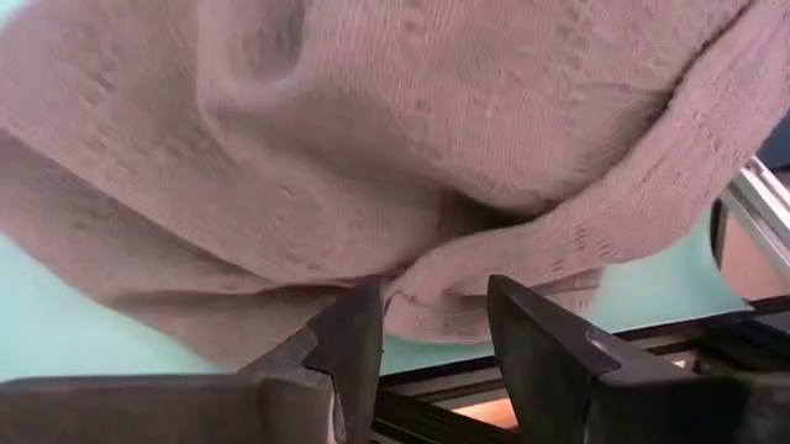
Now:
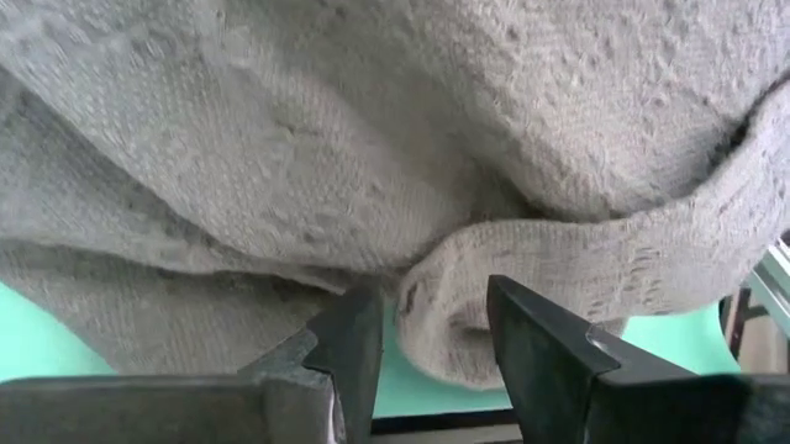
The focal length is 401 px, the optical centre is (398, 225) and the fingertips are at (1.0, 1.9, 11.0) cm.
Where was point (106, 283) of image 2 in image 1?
[194, 307]
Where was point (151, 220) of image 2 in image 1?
[210, 265]
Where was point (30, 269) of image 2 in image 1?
[144, 306]
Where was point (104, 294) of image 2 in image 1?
[194, 314]
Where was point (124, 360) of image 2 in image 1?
[213, 356]
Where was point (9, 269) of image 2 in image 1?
[132, 308]
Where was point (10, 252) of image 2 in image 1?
[130, 297]
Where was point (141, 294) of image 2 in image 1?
[217, 310]
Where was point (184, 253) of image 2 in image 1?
[237, 283]
